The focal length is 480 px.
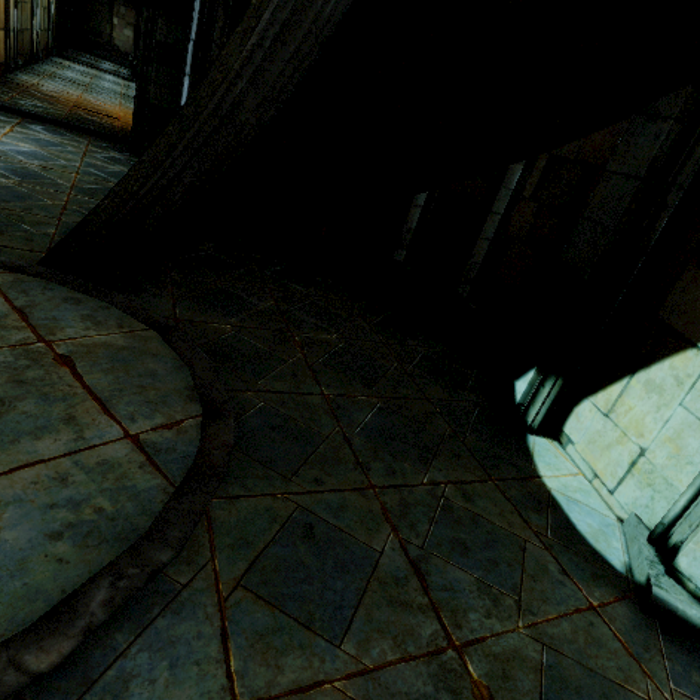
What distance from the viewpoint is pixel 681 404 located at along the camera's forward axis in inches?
115

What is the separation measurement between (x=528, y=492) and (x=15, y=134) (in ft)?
27.0

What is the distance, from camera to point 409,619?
6.76ft

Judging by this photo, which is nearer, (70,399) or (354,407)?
(70,399)

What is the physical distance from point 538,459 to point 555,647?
1621mm

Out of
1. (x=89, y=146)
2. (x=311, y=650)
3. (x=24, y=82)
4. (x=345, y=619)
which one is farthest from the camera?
(x=24, y=82)

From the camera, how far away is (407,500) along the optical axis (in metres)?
2.74

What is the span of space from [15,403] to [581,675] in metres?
3.03

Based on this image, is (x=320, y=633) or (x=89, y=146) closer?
(x=320, y=633)

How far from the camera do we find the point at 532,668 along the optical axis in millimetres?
2010

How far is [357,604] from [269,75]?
9.61 feet

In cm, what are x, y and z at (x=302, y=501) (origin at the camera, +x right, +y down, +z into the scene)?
(-24, 80, 250)

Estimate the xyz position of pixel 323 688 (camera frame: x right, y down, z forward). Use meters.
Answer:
(-0.09, 1.24, 1.71)

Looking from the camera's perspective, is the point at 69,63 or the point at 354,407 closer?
the point at 354,407

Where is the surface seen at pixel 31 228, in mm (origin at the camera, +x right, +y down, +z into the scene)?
(-2838, -1083, 4508)

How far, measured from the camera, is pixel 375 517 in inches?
100

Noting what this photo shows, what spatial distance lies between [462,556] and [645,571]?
1123 millimetres

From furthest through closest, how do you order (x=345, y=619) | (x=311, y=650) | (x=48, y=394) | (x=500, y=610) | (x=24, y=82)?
1. (x=24, y=82)
2. (x=48, y=394)
3. (x=500, y=610)
4. (x=345, y=619)
5. (x=311, y=650)

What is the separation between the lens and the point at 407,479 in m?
2.91

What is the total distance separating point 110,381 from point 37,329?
69cm

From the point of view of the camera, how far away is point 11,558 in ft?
6.03

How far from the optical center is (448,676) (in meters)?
1.87

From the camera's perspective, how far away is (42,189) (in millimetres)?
5495
